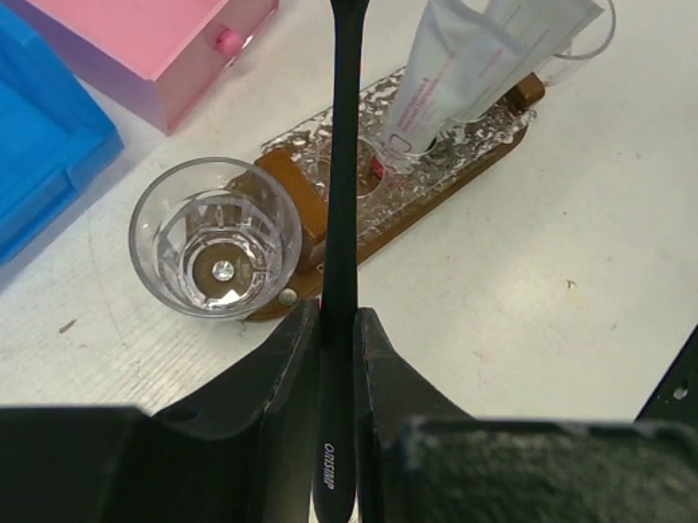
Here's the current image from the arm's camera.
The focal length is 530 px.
Depth-wise, the tray located at (283, 177) exceeds the black toothbrush located at (344, 130) by 16.2 centimetres.
The camera sees the tabletop located at (572, 305) at a depth of 42.2 centimetres.
Checking the surface at (40, 106) against the surface at (395, 407), the farther from the camera turns out to be the surface at (40, 106).
The surface at (541, 94) and the tray located at (283, 177) sit about 18.0 centimetres from each other.
The empty cup located at (215, 238) is at a depth of 34.1 centimetres.
The camera is separated from the surface at (439, 360) by 38.9 centimetres.
